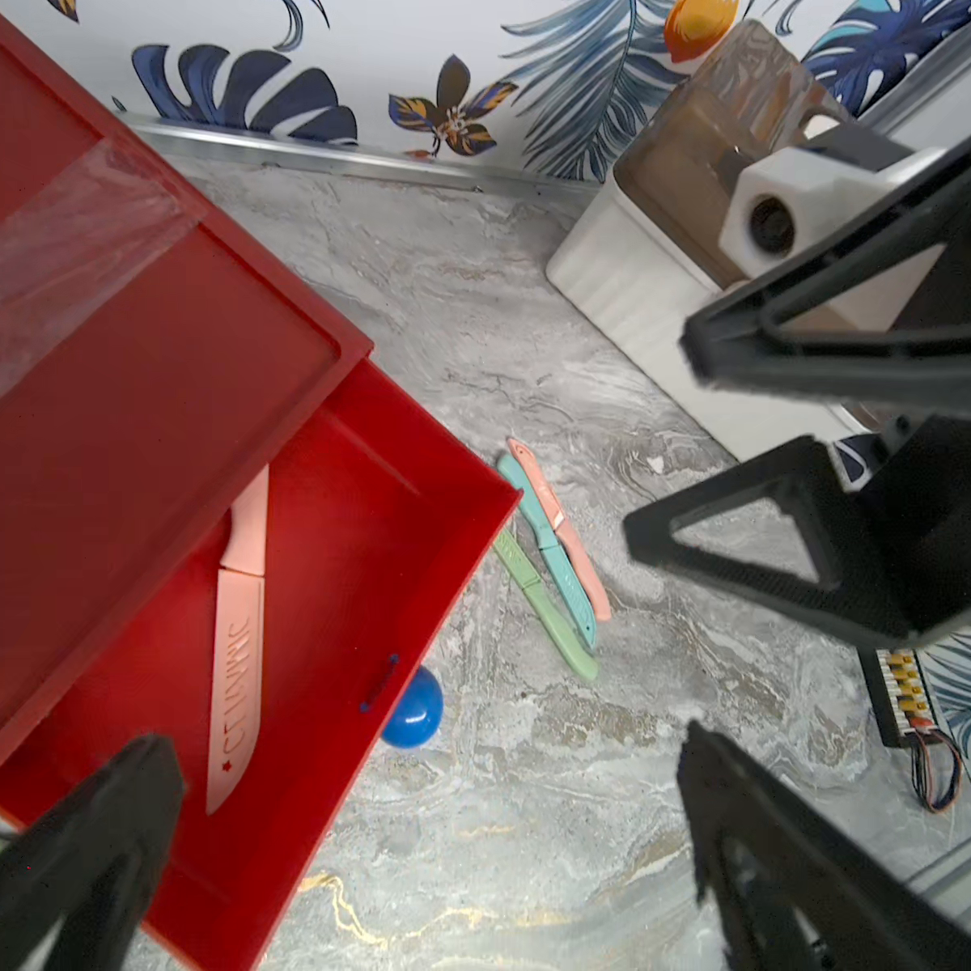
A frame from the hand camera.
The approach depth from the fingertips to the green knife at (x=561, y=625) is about 11.3 in.
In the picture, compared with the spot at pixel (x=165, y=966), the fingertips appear higher.
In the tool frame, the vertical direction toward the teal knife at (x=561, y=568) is down.
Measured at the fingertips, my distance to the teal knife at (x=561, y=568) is 15.8 in.
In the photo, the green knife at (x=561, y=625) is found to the right of the gripper.
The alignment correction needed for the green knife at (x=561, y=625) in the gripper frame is 4.2 in right and 9.2 in down.
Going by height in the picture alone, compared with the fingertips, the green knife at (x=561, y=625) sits higher.
